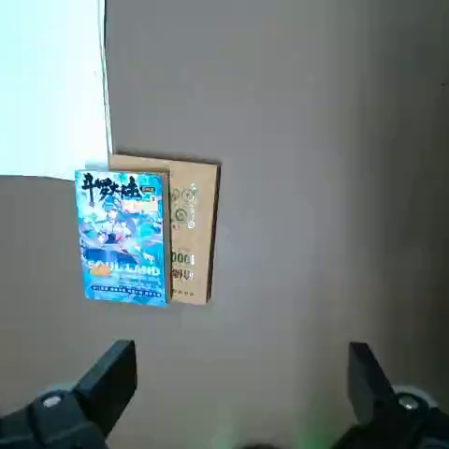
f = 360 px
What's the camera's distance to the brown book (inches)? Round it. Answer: I'd estimate 23 inches.
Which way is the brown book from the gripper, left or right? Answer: Left, I think.
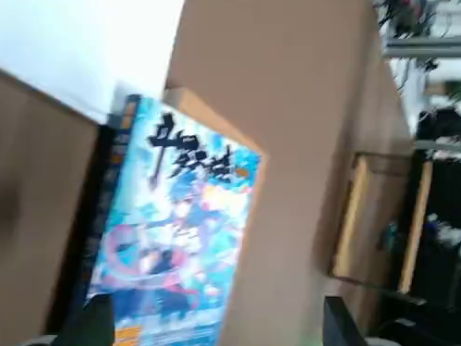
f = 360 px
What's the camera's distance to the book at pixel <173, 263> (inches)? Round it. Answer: I'd estimate 11 inches.
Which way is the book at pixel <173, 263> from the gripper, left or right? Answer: Left, I think.
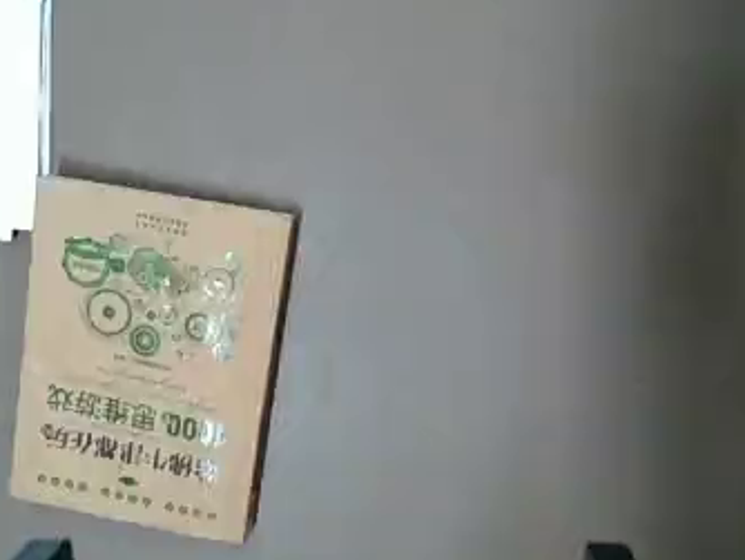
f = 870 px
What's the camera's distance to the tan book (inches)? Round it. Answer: I'd estimate 23 inches.
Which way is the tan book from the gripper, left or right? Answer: Left, I think.
